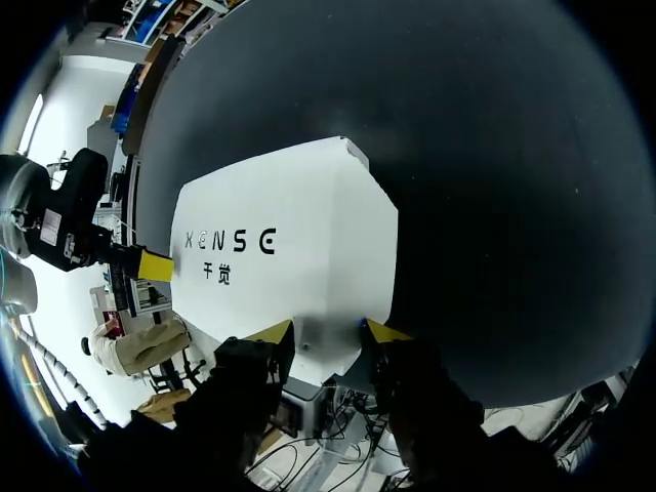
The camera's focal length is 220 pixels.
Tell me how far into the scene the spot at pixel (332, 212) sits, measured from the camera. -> around 10.1 cm
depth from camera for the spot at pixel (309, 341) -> around 10.6 cm
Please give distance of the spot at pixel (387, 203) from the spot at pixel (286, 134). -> around 11.6 cm
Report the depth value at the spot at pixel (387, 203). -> around 11.5 cm
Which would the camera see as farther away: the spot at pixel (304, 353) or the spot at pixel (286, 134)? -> the spot at pixel (286, 134)
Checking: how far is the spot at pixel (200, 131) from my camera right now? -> around 24.6 cm
